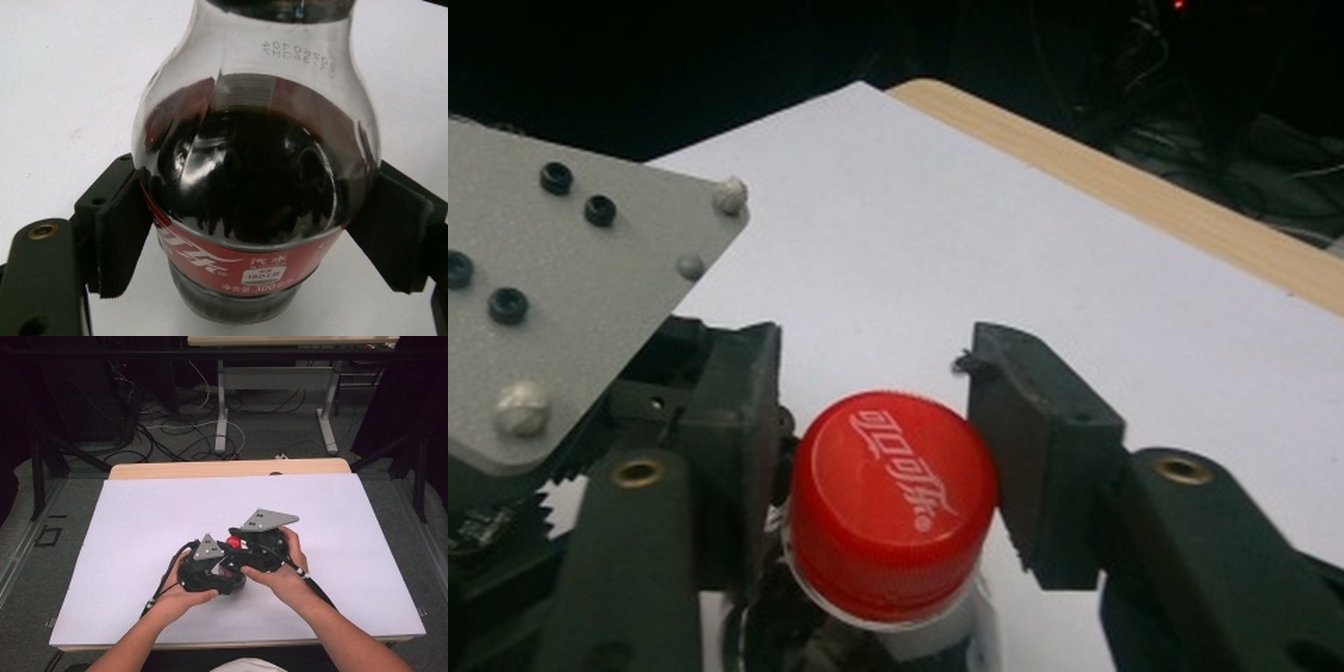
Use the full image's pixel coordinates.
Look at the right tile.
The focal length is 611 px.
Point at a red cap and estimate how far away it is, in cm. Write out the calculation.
Location: (891, 499)
Edges: (864, 629), (915, 396)
Apparent size = √((915 - 864)² + (629 - 396)²) = 239 px
Physical size ≈ 3.3 cm
Distance from the camera = focal length × physical size / apparent size = 611 × 3.3 / 239 = 8.4 cm
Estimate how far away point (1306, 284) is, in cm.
40.8
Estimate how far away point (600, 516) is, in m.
0.060
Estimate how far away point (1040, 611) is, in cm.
24.6
